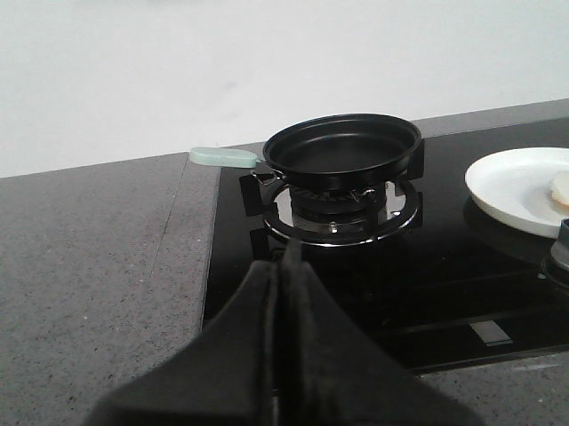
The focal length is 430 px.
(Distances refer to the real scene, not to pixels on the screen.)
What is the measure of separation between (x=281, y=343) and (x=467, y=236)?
15.12 inches

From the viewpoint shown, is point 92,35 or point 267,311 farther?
point 92,35

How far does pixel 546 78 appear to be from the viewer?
76.3 cm

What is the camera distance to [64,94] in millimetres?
693

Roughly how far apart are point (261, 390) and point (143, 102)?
0.712m

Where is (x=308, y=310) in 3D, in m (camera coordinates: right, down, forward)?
(0.004, 0.023, 0.085)

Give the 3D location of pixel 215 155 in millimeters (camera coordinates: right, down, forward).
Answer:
(-64, -35, 402)

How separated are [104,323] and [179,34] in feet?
1.499

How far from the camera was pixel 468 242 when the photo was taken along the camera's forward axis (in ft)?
1.387

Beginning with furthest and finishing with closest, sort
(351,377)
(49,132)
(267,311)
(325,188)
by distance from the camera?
(49,132) > (325,188) > (267,311) > (351,377)

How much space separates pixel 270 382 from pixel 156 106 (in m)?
0.699

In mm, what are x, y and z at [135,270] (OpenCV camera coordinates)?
(-156, 80, 455)

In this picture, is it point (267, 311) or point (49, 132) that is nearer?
point (267, 311)

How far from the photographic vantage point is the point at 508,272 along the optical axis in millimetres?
377

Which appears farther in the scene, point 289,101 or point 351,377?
point 289,101

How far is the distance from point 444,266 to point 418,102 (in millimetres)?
438

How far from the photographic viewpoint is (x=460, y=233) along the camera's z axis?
437 millimetres

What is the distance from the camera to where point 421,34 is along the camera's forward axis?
0.707 meters

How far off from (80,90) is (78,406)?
1.723 feet

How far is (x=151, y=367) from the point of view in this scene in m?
0.336

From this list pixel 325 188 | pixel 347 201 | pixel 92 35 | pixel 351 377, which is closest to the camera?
pixel 351 377

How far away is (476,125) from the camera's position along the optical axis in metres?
0.711

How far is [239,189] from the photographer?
1.944ft
